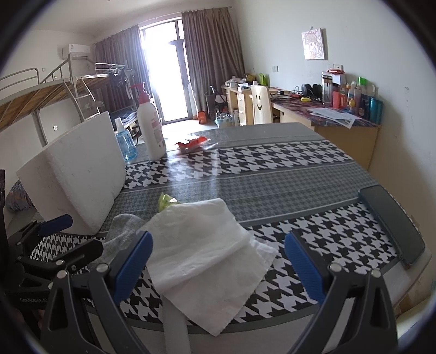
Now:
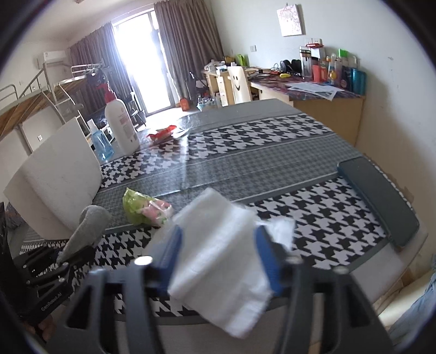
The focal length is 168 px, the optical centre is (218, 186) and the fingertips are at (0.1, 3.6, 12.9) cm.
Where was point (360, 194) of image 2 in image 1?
[377, 218]
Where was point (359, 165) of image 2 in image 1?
[376, 192]
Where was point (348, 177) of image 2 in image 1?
[367, 203]
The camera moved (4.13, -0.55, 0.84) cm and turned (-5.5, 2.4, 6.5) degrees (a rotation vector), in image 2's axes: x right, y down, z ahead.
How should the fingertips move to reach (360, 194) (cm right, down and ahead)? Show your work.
Match in image 1: (377, 218)
Lens distortion: too large to triangulate
Estimated depth ≈ 15.9 cm
Right of the camera ≈ 18.4 cm
Down from the camera ≈ 1.1 cm
Offset = (right, down, depth) - fingertips = (18.4, 1.1, 15.9) - (0.1, 3.6, 12.9) = (18.3, -2.5, 3.0) cm
Between the fingers? no
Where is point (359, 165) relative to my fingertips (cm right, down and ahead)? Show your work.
Match in image 1: (376, 192)
Lens distortion: too large to triangulate
Estimated depth ≈ 18.5 cm
Right of the camera ≈ 21.2 cm
Down from the camera ≈ -3.1 cm
Offset = (right, down, depth) - fingertips = (21.2, -3.1, 18.5) - (0.1, 3.6, 12.9) = (21.1, -6.7, 5.6) cm
Between the fingers? no
